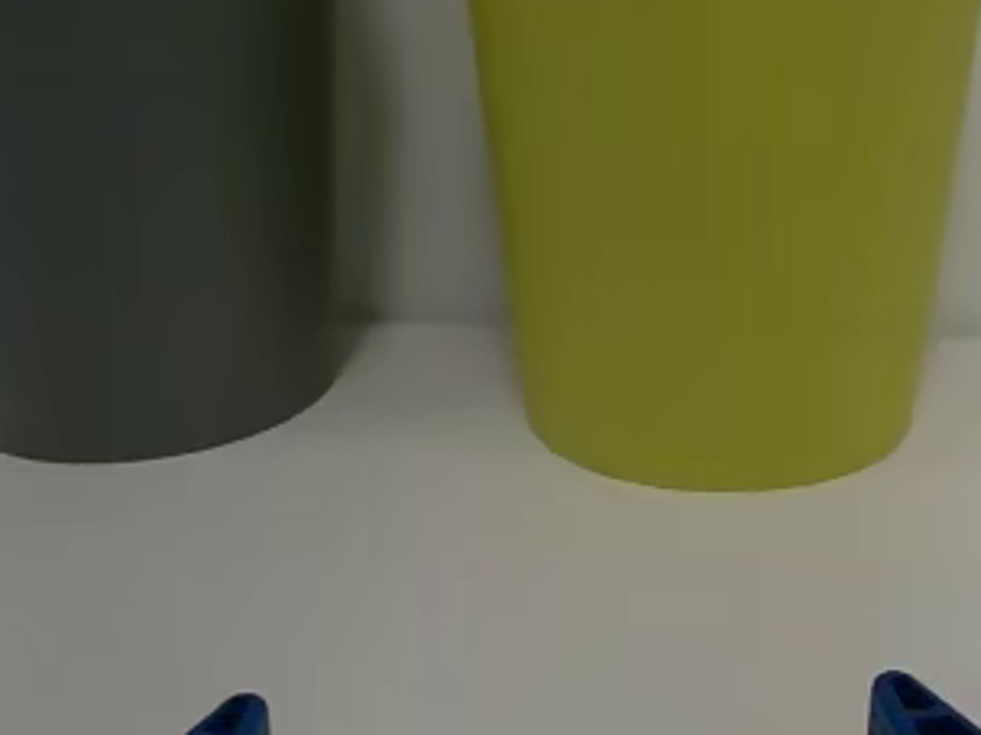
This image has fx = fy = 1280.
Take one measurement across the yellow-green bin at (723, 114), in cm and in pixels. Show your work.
Actual span ~ 16.7 cm
Edge pixels: (490, 144), (956, 144)
Span in the image = 956 - 490 = 466 px
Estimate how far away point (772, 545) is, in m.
0.43
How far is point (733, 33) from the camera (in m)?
0.40
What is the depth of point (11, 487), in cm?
47.9
